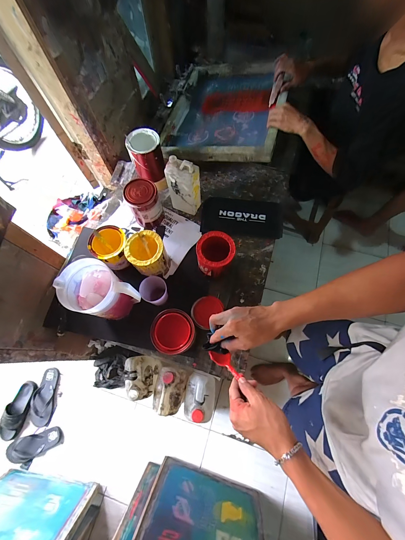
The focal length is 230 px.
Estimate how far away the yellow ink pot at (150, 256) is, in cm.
72.8
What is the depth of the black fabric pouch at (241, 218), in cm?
84.5
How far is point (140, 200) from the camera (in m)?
0.75
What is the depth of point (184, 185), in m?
0.74
